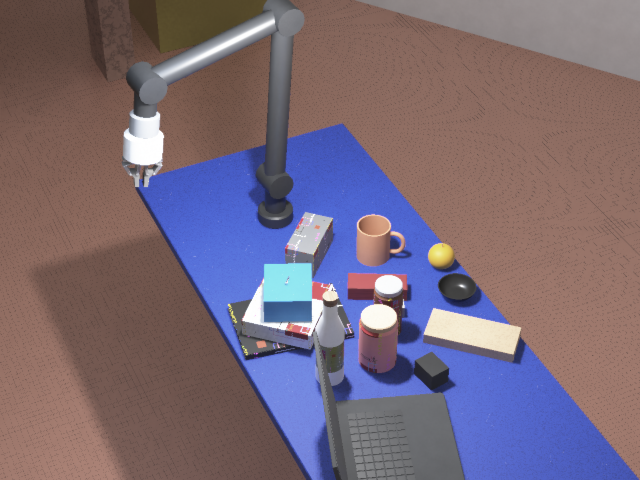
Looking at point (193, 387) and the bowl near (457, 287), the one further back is point (193, 387).
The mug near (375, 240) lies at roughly 2.98 metres from the camera.
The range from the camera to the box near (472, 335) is 2.82 metres.
